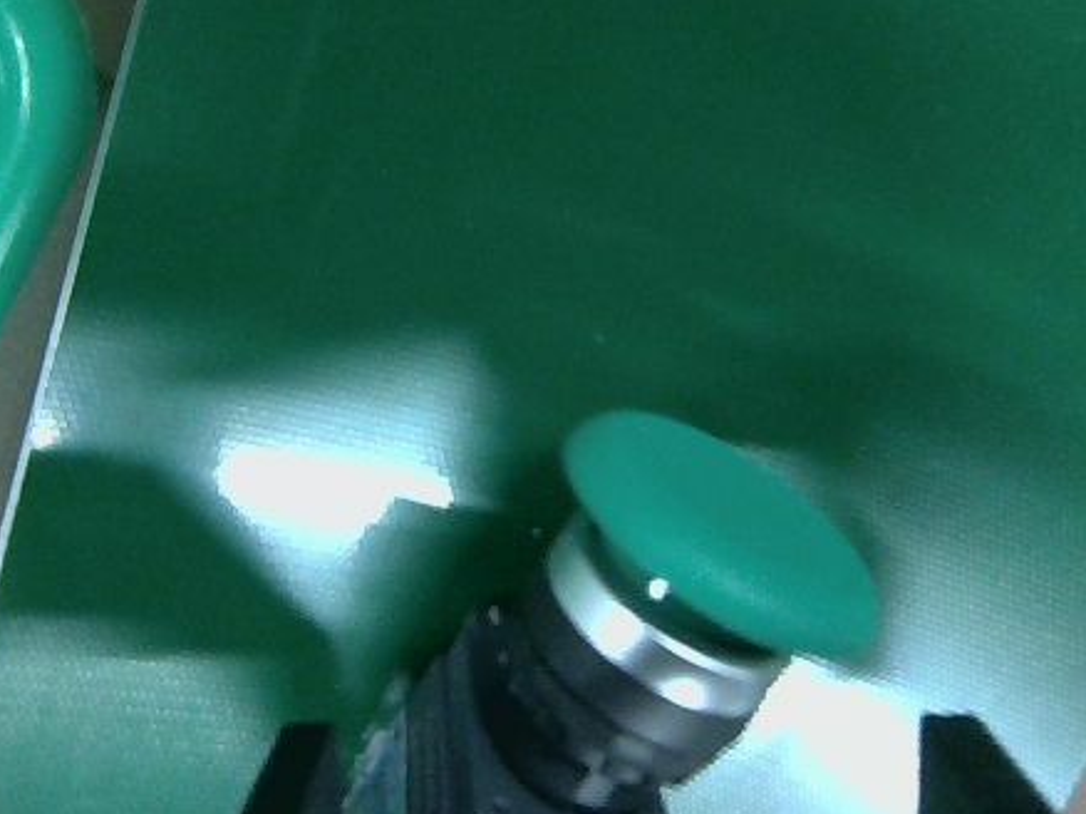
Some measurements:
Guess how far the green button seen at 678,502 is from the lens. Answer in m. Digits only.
0.127
